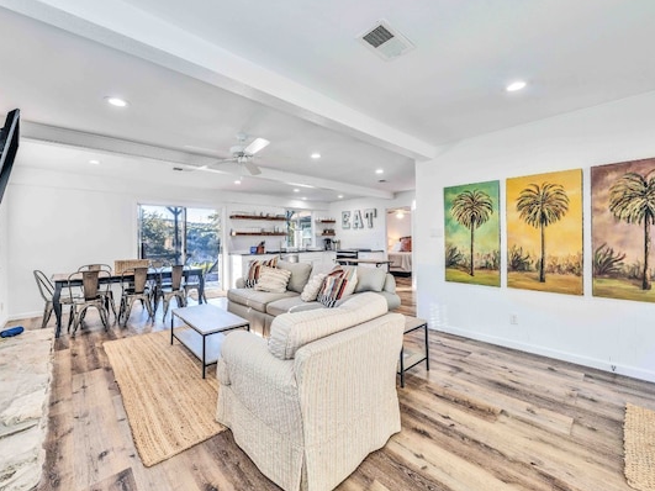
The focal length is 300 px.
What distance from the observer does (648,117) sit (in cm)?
292

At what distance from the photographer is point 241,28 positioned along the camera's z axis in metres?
1.85

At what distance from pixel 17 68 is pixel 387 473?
3.70m

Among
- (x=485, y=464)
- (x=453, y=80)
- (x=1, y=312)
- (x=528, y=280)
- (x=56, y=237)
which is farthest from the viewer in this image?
(x=56, y=237)

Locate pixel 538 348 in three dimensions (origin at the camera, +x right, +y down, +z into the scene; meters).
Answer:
(2.32, 1.15, 3.47)

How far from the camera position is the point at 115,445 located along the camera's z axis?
1.88 m

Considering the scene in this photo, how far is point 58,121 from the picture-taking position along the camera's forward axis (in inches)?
120

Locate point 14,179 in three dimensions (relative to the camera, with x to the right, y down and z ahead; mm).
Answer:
(-5187, -1086, 4738)

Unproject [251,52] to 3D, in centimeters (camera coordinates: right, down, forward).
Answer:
(-53, -131, 207)

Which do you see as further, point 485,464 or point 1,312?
point 1,312

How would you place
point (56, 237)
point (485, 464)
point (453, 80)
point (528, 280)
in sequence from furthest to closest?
point (56, 237), point (528, 280), point (453, 80), point (485, 464)

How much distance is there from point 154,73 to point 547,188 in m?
3.90

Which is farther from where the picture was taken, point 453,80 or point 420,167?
point 420,167

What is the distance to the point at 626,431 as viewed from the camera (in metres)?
2.16

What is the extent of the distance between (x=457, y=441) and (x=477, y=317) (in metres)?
2.20

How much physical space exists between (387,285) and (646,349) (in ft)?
7.81

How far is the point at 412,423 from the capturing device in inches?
86.0

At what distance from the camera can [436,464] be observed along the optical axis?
1.80 meters

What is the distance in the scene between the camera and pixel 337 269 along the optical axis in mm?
3954

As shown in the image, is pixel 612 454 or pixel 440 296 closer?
pixel 612 454

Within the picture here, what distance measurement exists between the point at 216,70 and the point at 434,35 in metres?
1.41

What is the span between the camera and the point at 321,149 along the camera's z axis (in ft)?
14.3

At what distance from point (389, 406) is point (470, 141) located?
3349 mm
